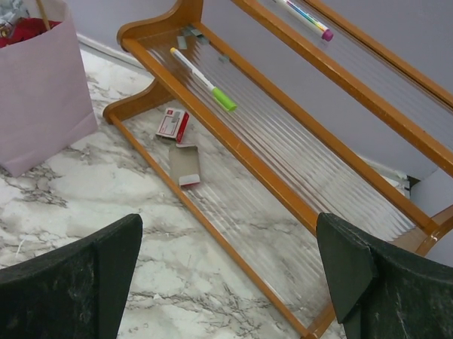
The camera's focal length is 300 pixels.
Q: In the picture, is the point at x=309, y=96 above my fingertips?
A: Yes.
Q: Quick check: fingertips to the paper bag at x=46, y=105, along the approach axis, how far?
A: Approx. 260 millimeters.
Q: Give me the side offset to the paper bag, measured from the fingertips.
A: It comes to 258 millimeters left.
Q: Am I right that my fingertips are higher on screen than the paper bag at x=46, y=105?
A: No.
